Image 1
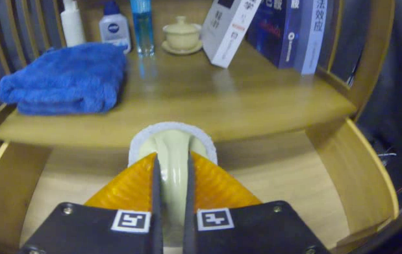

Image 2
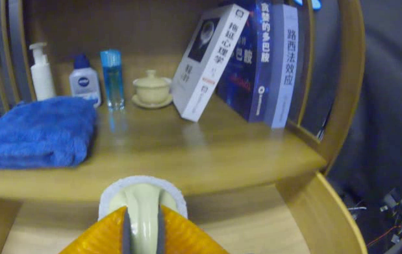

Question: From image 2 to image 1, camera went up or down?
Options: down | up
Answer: down

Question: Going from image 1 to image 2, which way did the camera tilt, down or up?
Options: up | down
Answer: up

